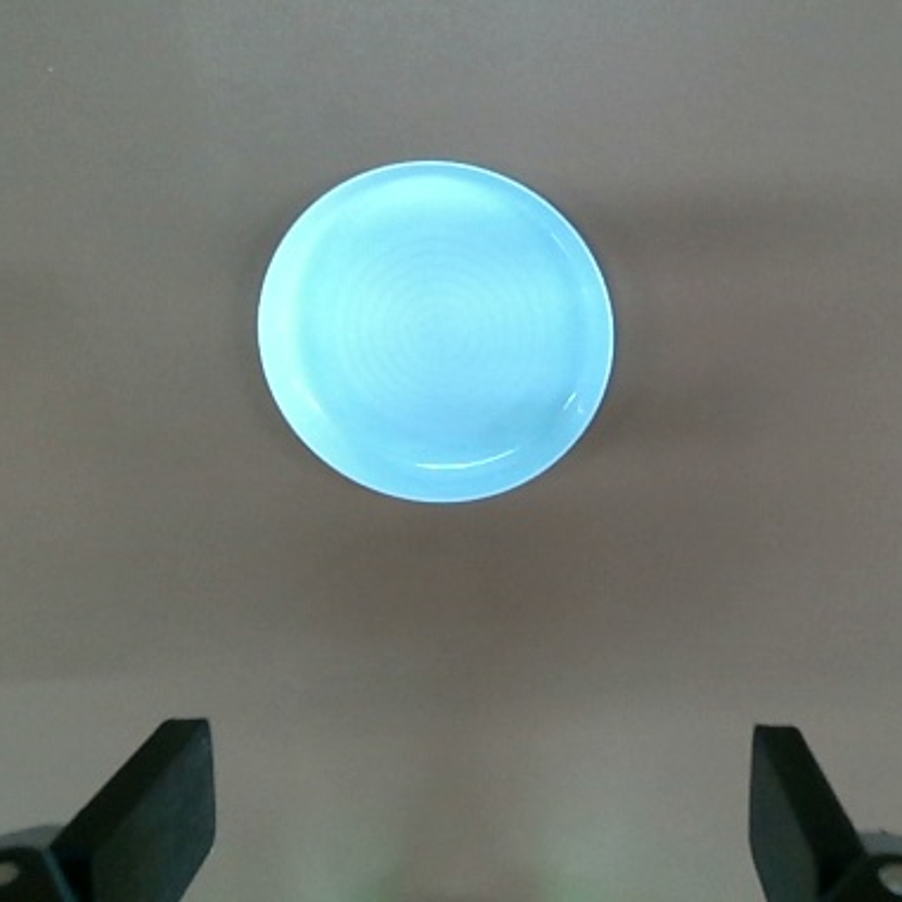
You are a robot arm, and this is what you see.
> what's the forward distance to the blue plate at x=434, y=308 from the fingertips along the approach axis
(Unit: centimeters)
33.1
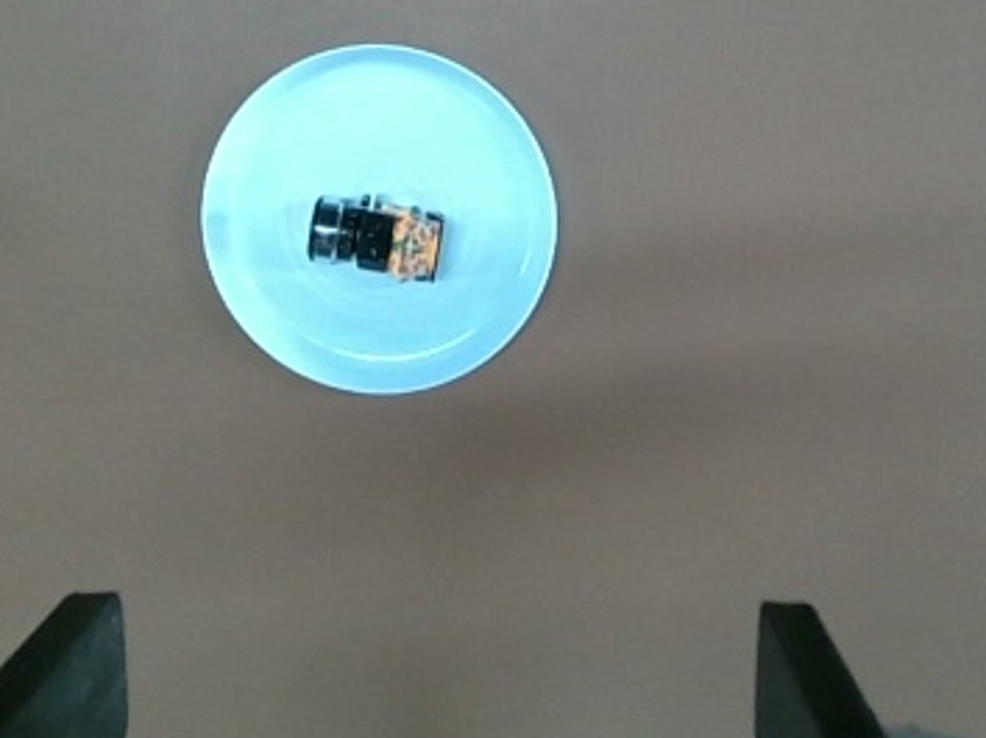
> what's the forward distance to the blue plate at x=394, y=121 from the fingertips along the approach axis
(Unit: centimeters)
41.3
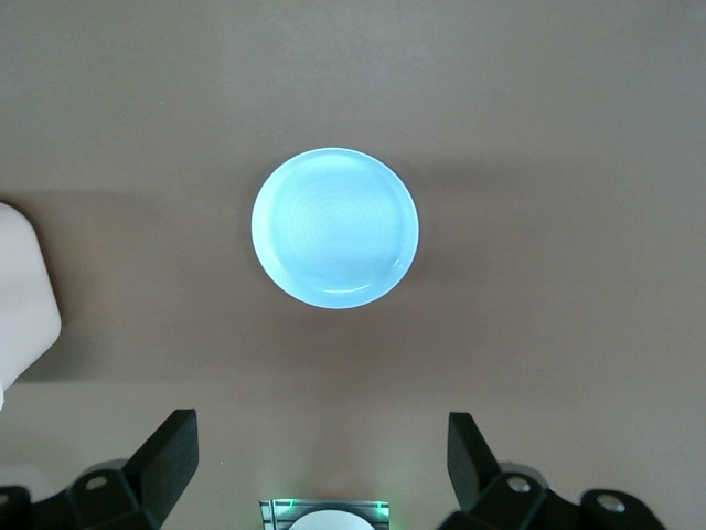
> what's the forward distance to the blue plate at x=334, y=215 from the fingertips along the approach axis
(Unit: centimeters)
32.5
